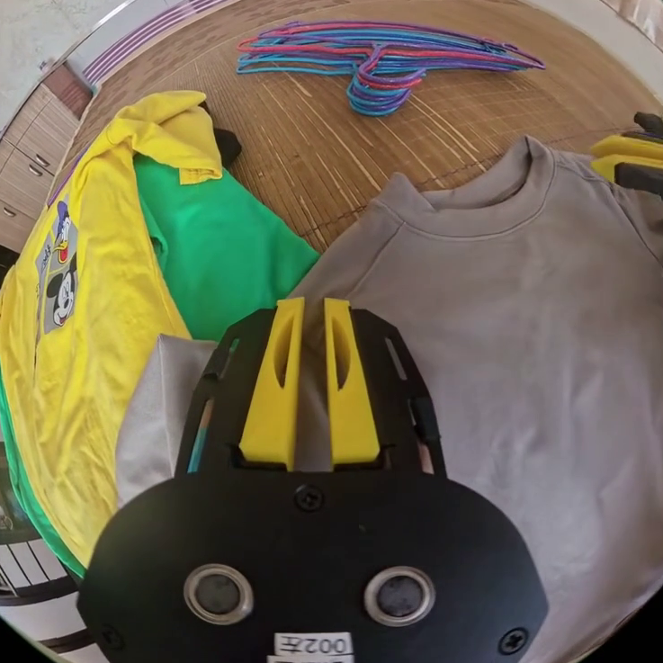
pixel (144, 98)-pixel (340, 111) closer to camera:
pixel (144, 98)
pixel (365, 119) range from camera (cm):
22.8
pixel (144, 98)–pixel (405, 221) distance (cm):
30.6
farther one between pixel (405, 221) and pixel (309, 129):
pixel (309, 129)
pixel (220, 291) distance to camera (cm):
17.8
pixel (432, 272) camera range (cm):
17.3
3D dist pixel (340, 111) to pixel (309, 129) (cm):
4.8
